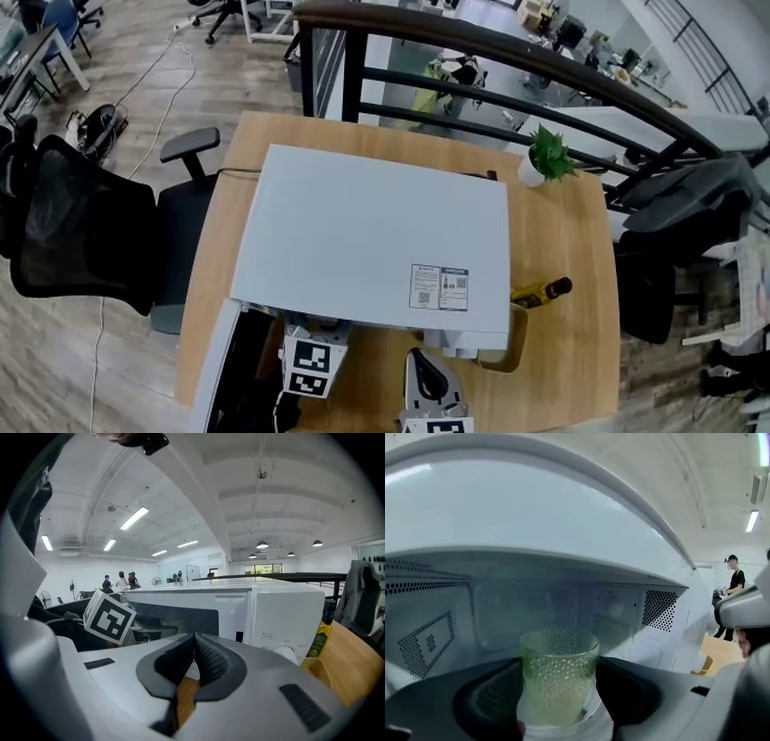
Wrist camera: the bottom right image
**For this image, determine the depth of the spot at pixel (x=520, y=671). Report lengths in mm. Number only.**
73

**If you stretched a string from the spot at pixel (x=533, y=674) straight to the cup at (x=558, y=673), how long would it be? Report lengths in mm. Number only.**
21

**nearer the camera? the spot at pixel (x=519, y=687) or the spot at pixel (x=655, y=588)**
spot at pixel (x=519, y=687)

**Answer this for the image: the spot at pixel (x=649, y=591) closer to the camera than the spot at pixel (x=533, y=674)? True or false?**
False.

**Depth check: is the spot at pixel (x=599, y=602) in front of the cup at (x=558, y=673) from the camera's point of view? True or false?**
False.

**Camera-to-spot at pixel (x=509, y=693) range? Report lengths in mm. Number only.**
55

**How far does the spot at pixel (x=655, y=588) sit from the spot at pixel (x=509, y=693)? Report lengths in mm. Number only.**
221

